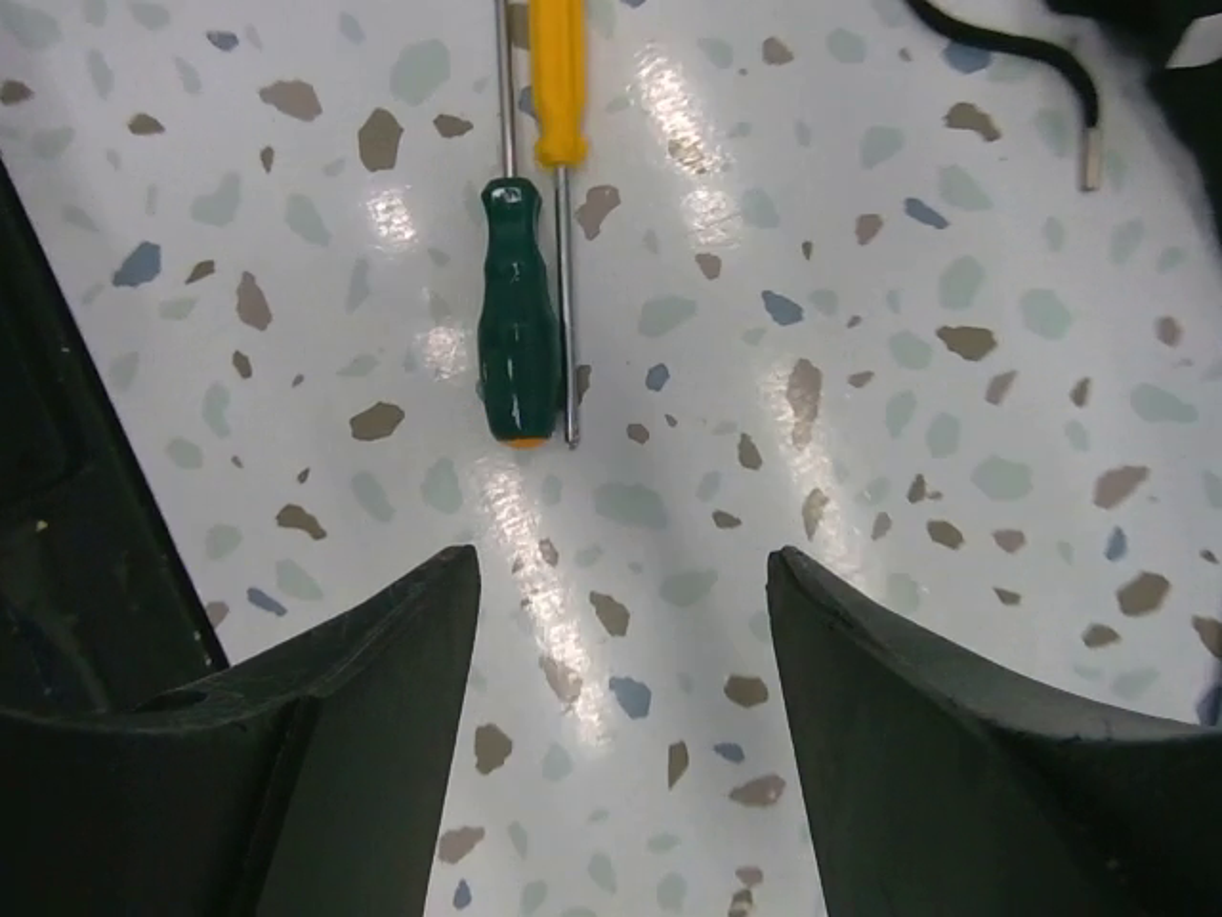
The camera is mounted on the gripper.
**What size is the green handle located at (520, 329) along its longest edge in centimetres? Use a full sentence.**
In the real world, the longest dimension of the green handle located at (520, 329) is about 8.7 cm.

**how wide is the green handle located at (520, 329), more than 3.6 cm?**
no

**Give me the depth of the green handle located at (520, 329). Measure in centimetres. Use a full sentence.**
Judging by eye, the green handle located at (520, 329) is 24.3 cm from the camera.

